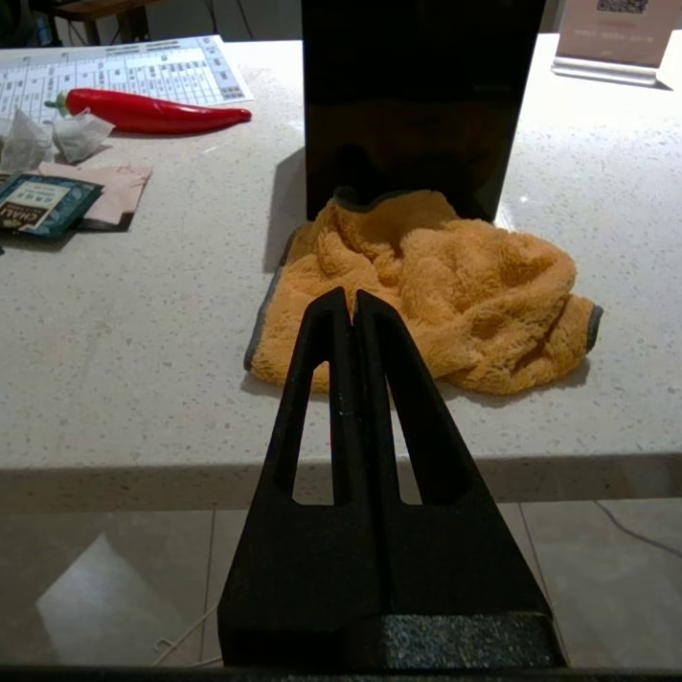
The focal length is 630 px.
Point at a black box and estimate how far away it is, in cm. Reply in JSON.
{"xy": [420, 88], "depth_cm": 37.5}
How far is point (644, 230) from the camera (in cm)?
43.2
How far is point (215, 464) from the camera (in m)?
0.300
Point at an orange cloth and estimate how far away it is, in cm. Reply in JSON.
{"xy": [440, 299], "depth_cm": 35.2}
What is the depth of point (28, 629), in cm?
111.0
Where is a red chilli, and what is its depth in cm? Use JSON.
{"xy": [152, 111], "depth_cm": 55.1}
